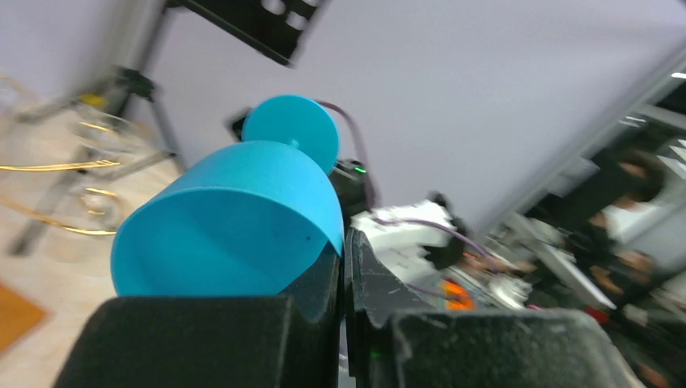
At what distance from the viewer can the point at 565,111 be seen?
0.768 meters

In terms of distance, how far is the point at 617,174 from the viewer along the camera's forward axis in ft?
2.785

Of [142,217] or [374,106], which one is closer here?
[142,217]

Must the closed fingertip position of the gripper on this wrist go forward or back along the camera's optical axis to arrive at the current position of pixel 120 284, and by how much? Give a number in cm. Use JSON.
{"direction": "back", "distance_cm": 2.8}

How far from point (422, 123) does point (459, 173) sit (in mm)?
159

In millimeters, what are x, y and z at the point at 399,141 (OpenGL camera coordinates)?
(124, 128, -857)

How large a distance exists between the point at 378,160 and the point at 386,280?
80.3 centimetres

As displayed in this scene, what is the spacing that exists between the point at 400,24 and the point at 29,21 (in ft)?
2.393

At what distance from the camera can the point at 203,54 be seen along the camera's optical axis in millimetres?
839

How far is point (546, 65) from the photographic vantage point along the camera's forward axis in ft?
2.410

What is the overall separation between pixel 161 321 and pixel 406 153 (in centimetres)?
85.9

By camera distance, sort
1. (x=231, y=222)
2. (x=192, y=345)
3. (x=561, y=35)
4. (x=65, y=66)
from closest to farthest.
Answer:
(x=192, y=345)
(x=231, y=222)
(x=561, y=35)
(x=65, y=66)

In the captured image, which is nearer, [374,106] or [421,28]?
[421,28]

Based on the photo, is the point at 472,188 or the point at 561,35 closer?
the point at 561,35

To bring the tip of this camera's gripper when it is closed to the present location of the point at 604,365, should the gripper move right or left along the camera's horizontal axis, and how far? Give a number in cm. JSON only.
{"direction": "right", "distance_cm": 2.2}

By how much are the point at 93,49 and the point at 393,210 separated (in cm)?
83.9

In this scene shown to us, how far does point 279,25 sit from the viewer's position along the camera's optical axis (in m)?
0.561

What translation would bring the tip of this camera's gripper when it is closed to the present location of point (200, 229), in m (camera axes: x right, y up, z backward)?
(-0.066, 0.003, -0.006)

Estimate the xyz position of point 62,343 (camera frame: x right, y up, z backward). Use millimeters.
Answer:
(-409, -213, -494)

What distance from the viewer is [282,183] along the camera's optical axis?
12.4cm

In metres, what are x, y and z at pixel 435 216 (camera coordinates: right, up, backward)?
(0.144, -0.037, -0.579)

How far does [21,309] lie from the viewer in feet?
1.575

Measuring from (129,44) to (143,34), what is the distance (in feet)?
0.184

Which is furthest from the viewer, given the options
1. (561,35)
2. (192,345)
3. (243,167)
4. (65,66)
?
(65,66)

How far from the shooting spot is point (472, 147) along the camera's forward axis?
83.6 centimetres

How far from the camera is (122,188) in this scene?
2.466 ft

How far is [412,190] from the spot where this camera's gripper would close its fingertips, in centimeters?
77.7
